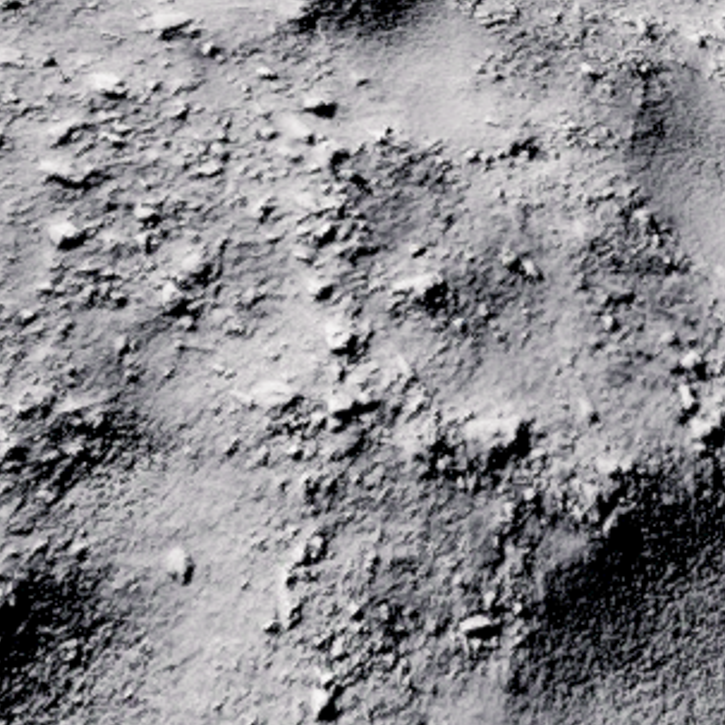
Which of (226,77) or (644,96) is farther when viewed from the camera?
(644,96)

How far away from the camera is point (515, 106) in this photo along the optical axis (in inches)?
105

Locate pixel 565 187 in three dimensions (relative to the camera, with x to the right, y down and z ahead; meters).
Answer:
(0.62, -0.57, 2.54)

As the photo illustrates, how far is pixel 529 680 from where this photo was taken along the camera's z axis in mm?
1690

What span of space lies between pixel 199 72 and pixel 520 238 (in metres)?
1.07

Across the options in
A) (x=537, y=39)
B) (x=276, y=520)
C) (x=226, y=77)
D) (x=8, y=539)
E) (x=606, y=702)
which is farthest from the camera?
(x=537, y=39)

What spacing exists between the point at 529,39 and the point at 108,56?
1.64 meters

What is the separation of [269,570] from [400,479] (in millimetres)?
378

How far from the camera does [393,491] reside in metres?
1.77

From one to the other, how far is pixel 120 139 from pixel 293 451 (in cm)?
95

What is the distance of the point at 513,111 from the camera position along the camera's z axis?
8.71 feet

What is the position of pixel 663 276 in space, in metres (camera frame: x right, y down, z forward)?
(0.88, -0.28, 2.49)

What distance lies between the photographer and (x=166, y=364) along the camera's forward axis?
169cm

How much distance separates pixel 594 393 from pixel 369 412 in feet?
2.12

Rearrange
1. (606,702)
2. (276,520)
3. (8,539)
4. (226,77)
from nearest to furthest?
(8,539) < (276,520) < (606,702) < (226,77)

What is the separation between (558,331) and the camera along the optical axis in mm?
2208

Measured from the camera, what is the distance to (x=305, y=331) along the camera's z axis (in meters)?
1.88

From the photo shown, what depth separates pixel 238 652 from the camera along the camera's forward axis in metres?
1.47

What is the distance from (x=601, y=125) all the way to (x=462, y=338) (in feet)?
3.95

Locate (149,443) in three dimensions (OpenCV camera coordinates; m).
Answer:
(-0.45, 0.17, 1.59)

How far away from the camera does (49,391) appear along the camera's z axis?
155cm

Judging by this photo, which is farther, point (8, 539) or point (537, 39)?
point (537, 39)

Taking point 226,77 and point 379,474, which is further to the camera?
point 226,77
